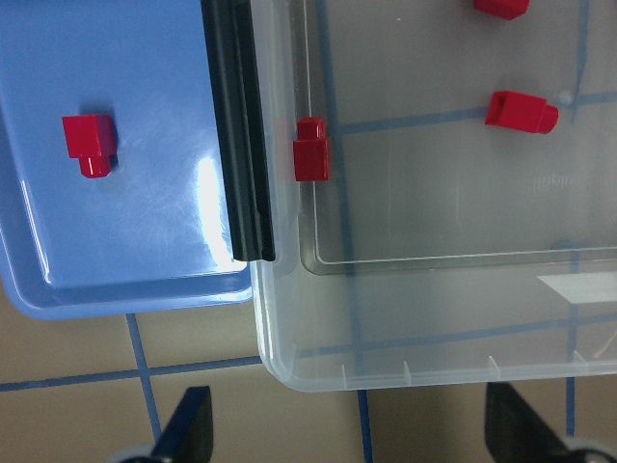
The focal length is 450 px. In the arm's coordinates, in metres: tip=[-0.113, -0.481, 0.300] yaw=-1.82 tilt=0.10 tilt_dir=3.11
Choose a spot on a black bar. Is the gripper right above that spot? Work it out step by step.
Black bar: pixel (228, 21)
Where the gripper would land: (318, 227)
Offset right in the picture ≈ -0.051 m
Offset up in the picture ≈ 0.153 m
Picture right, in the arm's axes = (cos(yaw), sin(yaw)) = (cos(-1.82), sin(-1.82)) = (-0.247, -0.969)
Picture up, in the arm's axes = (-sin(yaw), cos(yaw)) = (0.969, -0.247)
Move = offset right · picture right + offset up · picture up = -0.051 · (-0.247, -0.969) + 0.153 · (0.969, -0.247) = (0.161, 0.012) m
Target = tip + move = (-0.113, -0.481) + (0.161, 0.012) = (0.048, -0.469) m
Length of the move = √(0.161² + 0.012²) = 0.161 m
Lined up (within 0.02 m)? 0.161 ≥ 0.02, so no
